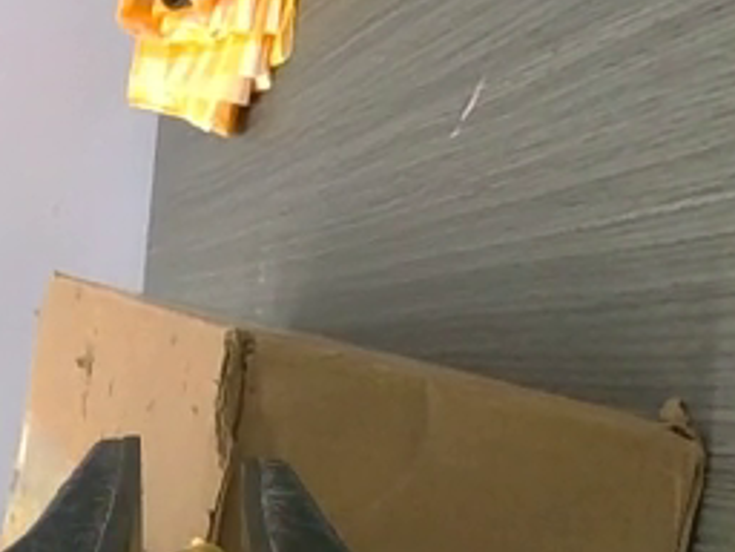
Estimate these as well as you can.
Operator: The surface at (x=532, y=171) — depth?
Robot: 321 millimeters.
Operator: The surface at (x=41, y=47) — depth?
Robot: 790 millimeters.
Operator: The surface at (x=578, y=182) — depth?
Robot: 300 millimeters.
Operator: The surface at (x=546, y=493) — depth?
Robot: 223 millimeters.
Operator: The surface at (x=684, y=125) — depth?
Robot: 265 millimeters.
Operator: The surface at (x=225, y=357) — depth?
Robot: 201 millimeters.
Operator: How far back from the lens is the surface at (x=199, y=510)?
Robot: 204 millimeters.
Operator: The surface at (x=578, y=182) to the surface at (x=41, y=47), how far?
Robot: 584 millimeters.
